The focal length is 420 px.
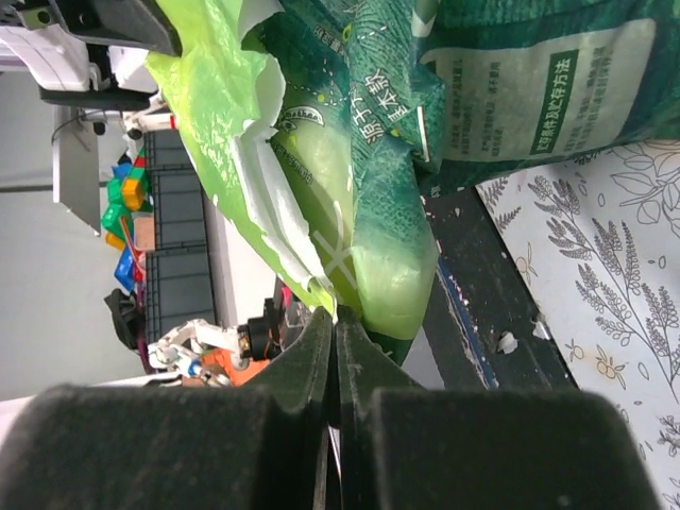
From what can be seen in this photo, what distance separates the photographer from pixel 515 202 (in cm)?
22.1

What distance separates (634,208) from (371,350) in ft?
0.422

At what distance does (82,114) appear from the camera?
0.834m

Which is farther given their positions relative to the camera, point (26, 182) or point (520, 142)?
point (26, 182)

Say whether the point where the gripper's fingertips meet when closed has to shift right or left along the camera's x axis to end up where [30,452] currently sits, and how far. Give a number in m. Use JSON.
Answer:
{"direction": "left", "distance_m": 0.022}

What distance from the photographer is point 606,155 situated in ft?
0.553

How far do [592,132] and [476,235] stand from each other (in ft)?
0.417

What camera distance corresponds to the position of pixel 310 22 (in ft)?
0.539

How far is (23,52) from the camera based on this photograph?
0.416 metres

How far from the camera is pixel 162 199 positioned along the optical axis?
2.621m

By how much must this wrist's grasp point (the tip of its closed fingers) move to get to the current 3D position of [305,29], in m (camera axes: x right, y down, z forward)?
(-0.013, -0.111, 0.016)

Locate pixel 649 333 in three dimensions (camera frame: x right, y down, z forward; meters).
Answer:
(0.120, 0.028, 0.159)

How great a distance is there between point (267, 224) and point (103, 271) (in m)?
2.691

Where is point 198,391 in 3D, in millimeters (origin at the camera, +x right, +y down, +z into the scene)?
(-12, 11, 35)

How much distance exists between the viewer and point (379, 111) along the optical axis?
0.122m

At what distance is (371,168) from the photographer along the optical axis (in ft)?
0.403

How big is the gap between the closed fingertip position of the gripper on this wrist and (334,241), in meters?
0.026

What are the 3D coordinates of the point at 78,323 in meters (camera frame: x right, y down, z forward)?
(-1.447, 0.352, 2.281)

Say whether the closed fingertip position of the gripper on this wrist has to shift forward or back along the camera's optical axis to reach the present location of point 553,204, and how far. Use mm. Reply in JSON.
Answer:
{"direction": "forward", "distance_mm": 48}

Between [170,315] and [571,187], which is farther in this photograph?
[170,315]

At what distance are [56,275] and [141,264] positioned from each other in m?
0.468

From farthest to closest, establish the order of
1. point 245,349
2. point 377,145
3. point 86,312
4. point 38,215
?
point 38,215
point 86,312
point 245,349
point 377,145

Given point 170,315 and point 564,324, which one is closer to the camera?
point 564,324

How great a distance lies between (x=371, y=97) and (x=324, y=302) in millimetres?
67

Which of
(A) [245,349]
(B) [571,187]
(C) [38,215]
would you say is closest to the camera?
(B) [571,187]

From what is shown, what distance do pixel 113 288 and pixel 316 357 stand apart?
105.69 inches

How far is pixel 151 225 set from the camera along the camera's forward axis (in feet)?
8.249
